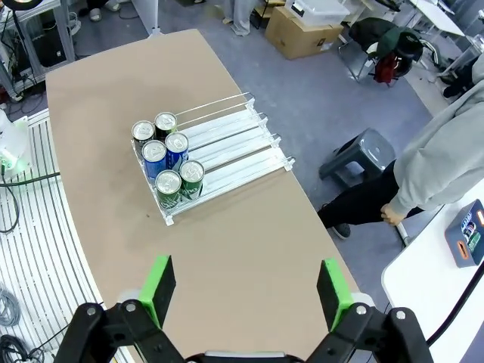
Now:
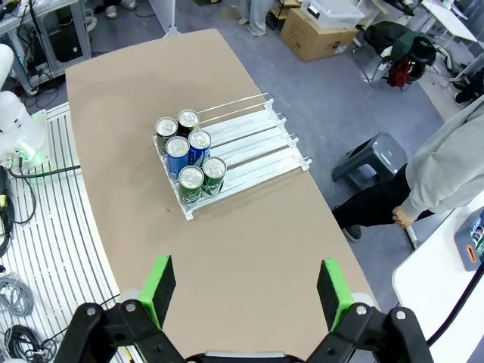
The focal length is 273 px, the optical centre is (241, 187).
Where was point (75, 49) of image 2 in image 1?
[58, 53]
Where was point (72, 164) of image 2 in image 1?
[54, 171]
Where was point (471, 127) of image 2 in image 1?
[459, 122]
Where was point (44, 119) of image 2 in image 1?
[26, 125]
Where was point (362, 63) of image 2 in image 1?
[348, 59]
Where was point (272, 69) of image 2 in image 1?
[257, 69]
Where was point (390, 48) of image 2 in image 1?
[376, 44]
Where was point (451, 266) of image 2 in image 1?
[443, 263]
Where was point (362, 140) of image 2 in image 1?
[349, 137]
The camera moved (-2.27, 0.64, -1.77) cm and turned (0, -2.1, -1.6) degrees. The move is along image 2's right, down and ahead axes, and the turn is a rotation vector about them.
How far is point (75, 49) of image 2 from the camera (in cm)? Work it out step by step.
Match in image 1: (58, 53)
Lens distortion: too large to triangulate
Depth ≈ 152.8 cm
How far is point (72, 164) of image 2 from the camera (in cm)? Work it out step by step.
Match in image 1: (54, 171)
Lens distortion: too large to triangulate
Depth ≈ 78.1 cm
